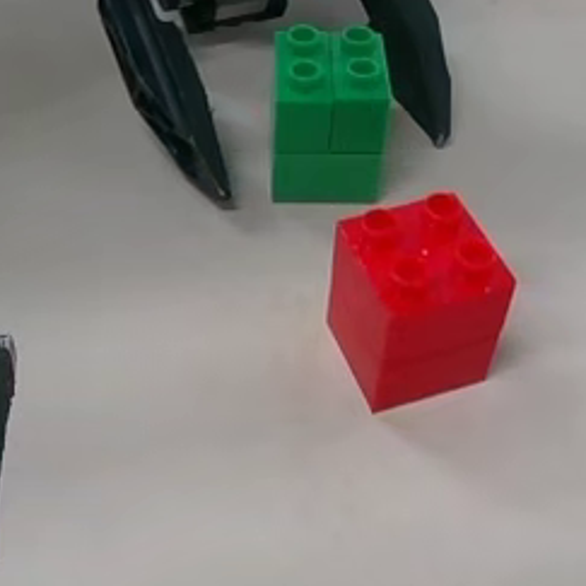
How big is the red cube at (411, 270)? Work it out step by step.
True size ≈ 4.9 cm
Endpoints: (392, 205), (448, 392)
Size in pixels = √((448 − 392)² + (392 − 205)²) = 195 px
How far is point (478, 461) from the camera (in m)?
0.23
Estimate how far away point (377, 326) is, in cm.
21.5
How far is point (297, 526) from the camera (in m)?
0.21
